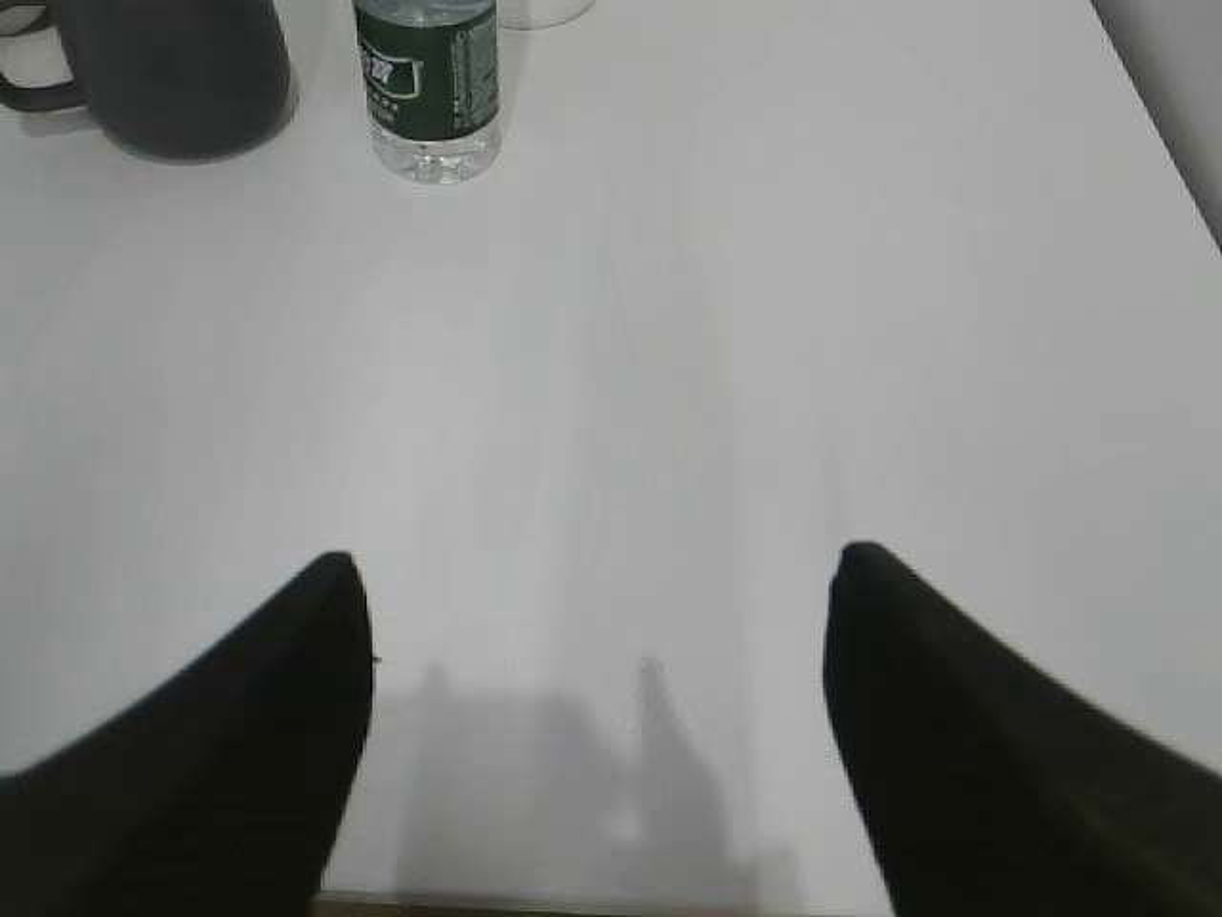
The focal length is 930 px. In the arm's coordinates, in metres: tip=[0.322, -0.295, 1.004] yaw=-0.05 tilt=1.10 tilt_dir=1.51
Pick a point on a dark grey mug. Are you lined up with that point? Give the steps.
Dark grey mug: at (184, 77)
Where the gripper would land, going straight down: (584, 906)
Error right in the image ≈ -0.159 m
Error up in the image ≈ 0.288 m
Image right, in the arm's axes = (cos(yaw), sin(yaw)) = (cos(-0.05), sin(-0.05)) = (0.999, -0.050)
Image up, in the arm's axes = (-sin(yaw), cos(yaw)) = (0.050, 0.999)
Move = error right * image right + error up * image up = -0.159 * (0.999, -0.050) + 0.288 * (0.050, 0.999) = (-0.144, 0.296) m
Goal = tip + move = (0.322, -0.295) + (-0.144, 0.296) = (0.178, 0.001) m
Distance to move = sqrt((-0.144)^2 + 0.296^2) = 0.329 m
Lined up (within 0.02 m)? 0.329 >= 0.02, so no
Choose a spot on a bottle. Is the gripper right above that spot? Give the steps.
Bottle: at (426, 48)
Where the gripper would land, going straight down: (584, 906)
Error right in the image ≈ -0.060 m
Error up in the image ≈ 0.279 m
Image right, in the arm's axes = (cos(yaw), sin(yaw)) = (cos(-0.05), sin(-0.05)) = (0.999, -0.050)
Image up, in the arm's axes = (-sin(yaw), cos(yaw)) = (0.050, 0.999)
Move = error right * image right + error up * image up = -0.060 * (0.999, -0.050) + 0.279 * (0.050, 0.999) = (-0.046, 0.282) m
Goal = tip + move = (0.322, -0.295) + (-0.046, 0.282) = (0.276, -0.013) m
Distance to move = sqrt((-0.046)^2 + 0.282^2) = 0.286 m
Lined up (within 0.02 m)? 0.286 >= 0.02, so no
